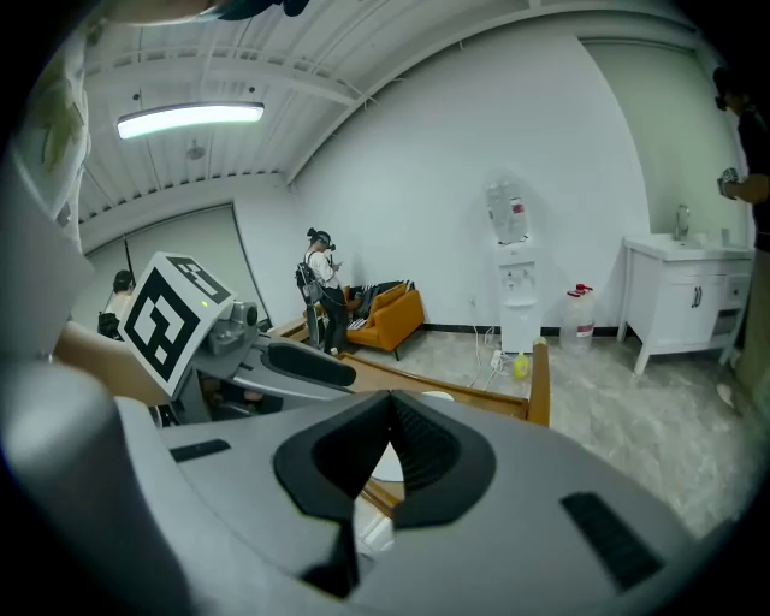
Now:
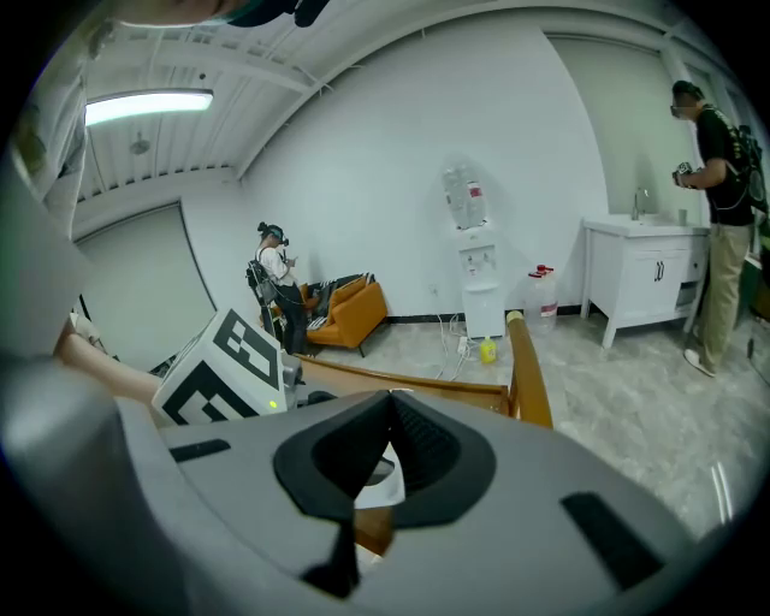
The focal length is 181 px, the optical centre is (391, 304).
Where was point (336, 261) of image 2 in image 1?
[378, 267]
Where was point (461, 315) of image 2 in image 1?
[497, 329]
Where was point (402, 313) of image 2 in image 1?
[439, 321]
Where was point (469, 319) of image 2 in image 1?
[505, 333]
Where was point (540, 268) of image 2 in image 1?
[579, 287]
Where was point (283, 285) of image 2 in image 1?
[328, 287]
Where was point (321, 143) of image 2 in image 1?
[368, 155]
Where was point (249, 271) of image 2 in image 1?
[298, 272]
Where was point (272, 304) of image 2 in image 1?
[317, 304]
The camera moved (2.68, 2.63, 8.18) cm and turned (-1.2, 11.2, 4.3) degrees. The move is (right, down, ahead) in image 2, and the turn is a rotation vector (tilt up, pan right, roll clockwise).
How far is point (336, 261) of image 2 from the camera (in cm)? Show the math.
Match in image 1: (378, 267)
Lens distortion: small
Without the rotation = (378, 267) rotated by (1.2, -11.2, -4.3) degrees = (338, 264)
Shift in y = 264 - 261 = 3 px, too small to triangulate
Estimated depth ~ 201.4 cm
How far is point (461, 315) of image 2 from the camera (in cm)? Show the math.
Match in image 1: (497, 329)
Lens distortion: too large to triangulate
Estimated depth ~ 165.8 cm
